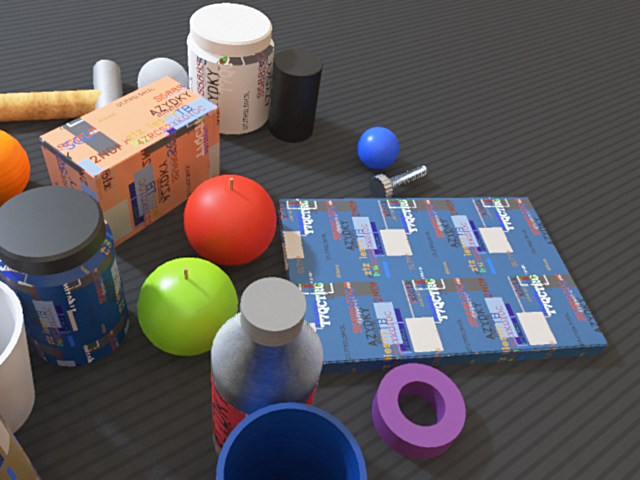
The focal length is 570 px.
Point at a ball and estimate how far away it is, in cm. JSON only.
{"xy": [378, 148], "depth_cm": 52.9}
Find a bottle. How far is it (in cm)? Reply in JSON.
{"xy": [263, 356], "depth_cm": 26.6}
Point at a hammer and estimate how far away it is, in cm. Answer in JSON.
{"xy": [65, 100], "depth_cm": 53.2}
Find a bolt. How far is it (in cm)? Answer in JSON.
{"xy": [386, 186], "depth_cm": 51.2}
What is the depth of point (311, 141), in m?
0.575
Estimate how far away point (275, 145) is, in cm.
56.3
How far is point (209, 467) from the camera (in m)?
0.348
